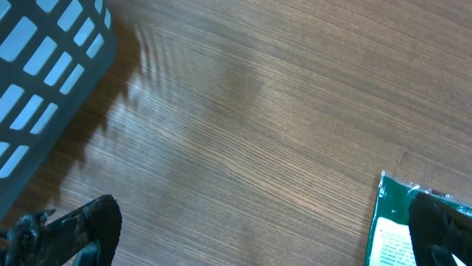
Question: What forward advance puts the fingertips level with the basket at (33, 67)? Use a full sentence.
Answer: Along where the gripper points, the separation between its tips and the basket at (33, 67) is 104 mm.

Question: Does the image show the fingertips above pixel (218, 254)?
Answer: Yes.

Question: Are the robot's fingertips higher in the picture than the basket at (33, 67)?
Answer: No.

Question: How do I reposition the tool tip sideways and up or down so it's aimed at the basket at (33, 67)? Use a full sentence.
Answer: Along its own axes, the gripper should go toward the basket at (33, 67) by 152 mm to the left and 18 mm up.

